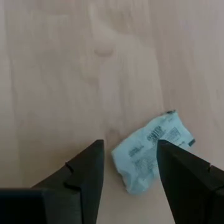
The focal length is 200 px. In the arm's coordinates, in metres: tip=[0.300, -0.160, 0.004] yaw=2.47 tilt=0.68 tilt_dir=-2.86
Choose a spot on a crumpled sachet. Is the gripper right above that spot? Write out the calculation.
Crumpled sachet: at (150, 152)
Spot straight below the gripper: (117, 147)
Error right in the image ≈ 0.024 m
Error up in the image ≈ -0.003 m
Image right, in the arm's axes = (cos(yaw), sin(yaw)) = (cos(2.47), sin(2.47)) = (-0.783, 0.622)
Image up, in the arm's axes = (-sin(yaw), cos(yaw)) = (-0.622, -0.783)
Move = error right × image right + error up × image up = 0.024 × (-0.783, 0.622) + (-0.003) × (-0.622, -0.783) = (-0.017, 0.017) m
Goal = tip + move = (0.300, -0.160) + (-0.017, 0.017) = (0.283, -0.143) m
Length of the move = √((-0.017)² + 0.017²) = 0.024 m
Lined up (within 0.02 m)? 0.024 ≥ 0.02, so no
